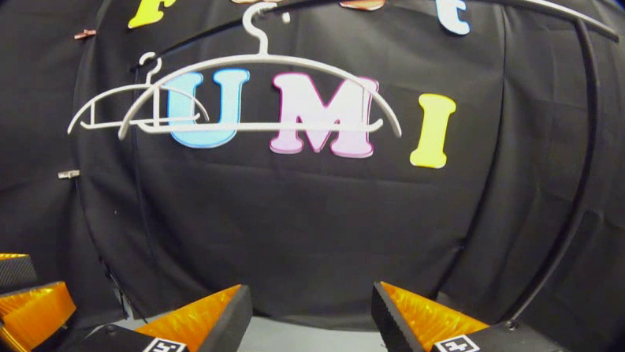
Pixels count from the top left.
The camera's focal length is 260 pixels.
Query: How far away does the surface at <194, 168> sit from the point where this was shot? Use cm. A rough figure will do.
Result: 81 centimeters.
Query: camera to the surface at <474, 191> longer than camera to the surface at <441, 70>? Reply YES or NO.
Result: YES.
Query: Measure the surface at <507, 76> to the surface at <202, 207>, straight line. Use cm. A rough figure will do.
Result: 139 centimeters.
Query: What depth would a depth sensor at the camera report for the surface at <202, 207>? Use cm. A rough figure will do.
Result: 86 centimeters.
